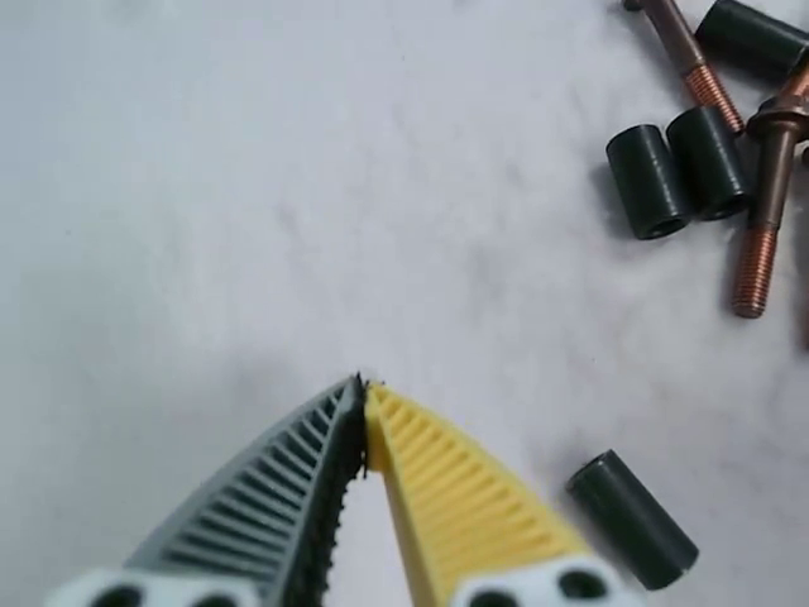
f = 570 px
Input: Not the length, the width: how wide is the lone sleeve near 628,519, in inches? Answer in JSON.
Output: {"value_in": 0.7}
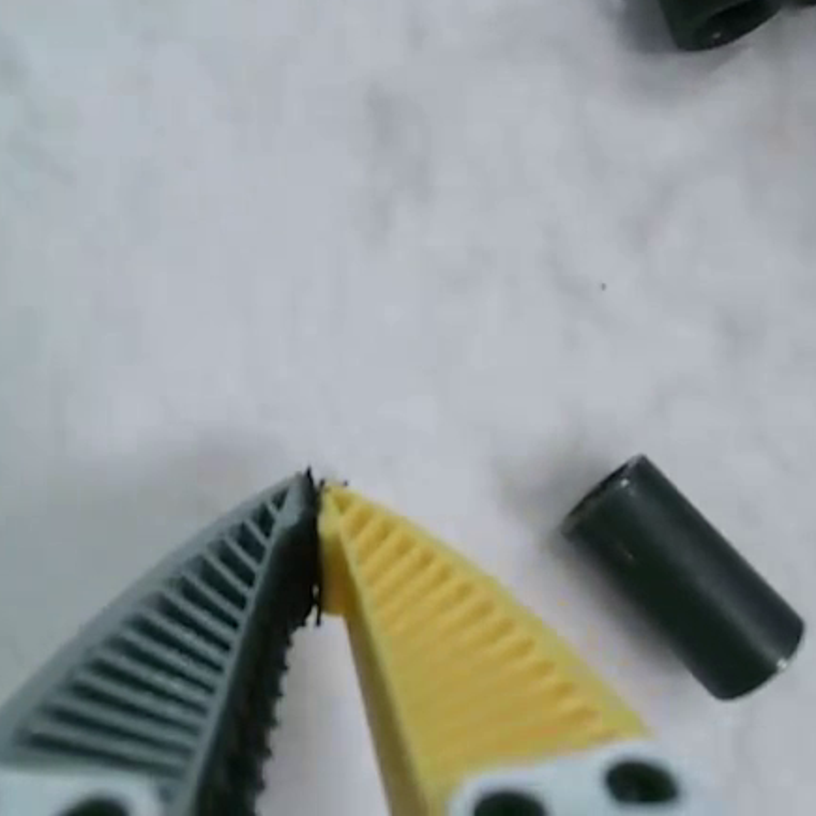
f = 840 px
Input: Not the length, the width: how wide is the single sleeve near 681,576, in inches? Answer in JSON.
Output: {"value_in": 0.6}
